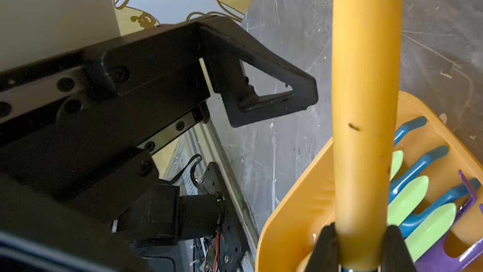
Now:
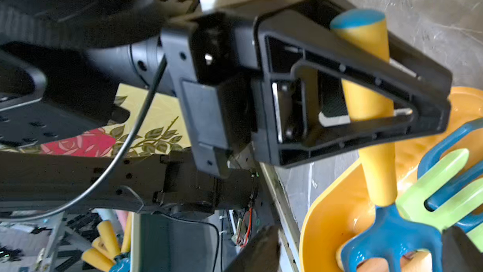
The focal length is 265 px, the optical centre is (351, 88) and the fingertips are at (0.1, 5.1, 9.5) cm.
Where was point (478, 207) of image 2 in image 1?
[418, 207]
